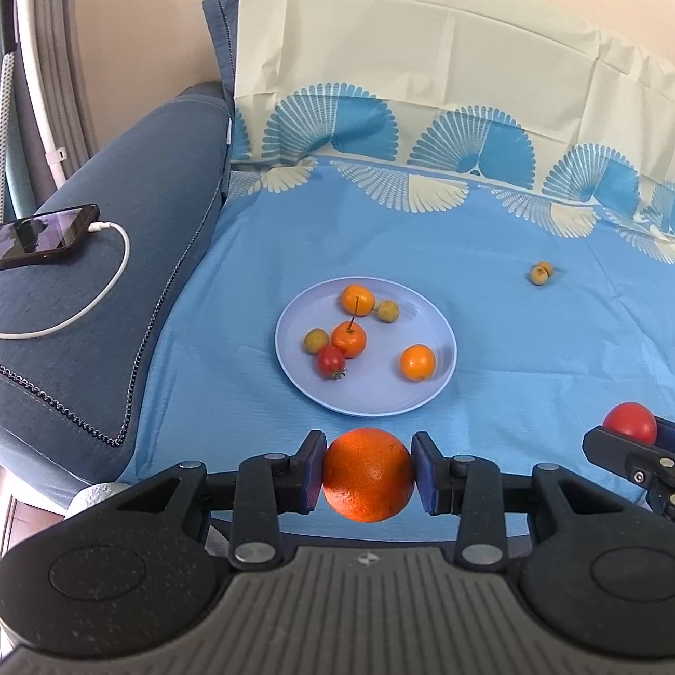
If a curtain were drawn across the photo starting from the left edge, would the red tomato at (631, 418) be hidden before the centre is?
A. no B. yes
A
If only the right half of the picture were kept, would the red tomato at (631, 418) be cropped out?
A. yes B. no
B
